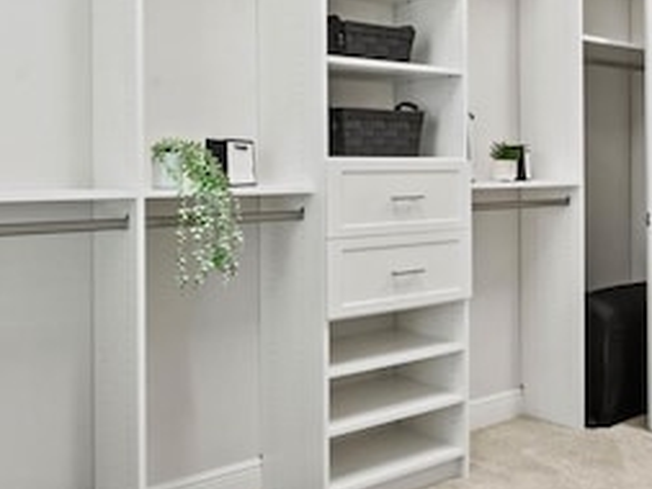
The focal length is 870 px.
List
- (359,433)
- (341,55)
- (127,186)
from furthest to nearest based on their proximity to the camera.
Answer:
(359,433) → (341,55) → (127,186)

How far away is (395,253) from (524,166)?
3.02ft

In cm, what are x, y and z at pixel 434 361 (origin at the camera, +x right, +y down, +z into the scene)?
(39, 41, 314)

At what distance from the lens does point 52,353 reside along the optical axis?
103 inches

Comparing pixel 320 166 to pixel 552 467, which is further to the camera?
pixel 552 467

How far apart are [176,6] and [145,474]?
1.41 metres

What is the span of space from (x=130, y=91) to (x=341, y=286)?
860mm

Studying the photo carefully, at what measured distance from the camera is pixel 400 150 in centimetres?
292

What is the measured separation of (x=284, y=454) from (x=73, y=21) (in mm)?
1498

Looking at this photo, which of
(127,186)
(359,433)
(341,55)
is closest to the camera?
(127,186)

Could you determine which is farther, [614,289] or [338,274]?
[614,289]

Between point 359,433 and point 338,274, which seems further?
point 359,433

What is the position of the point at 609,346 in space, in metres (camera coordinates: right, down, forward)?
(1.19, 0.42, 3.58)

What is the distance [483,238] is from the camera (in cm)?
368

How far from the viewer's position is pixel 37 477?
8.62 feet

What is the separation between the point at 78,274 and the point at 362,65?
104 centimetres

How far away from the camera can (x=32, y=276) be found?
2555 mm

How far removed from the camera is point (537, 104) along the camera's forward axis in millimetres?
3590

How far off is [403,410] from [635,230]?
6.66 feet

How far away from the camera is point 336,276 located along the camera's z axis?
2672mm

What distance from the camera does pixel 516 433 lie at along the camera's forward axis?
11.8 feet

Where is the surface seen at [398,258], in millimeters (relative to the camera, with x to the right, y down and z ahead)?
(238, 42, 2811)

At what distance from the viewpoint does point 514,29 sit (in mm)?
3660
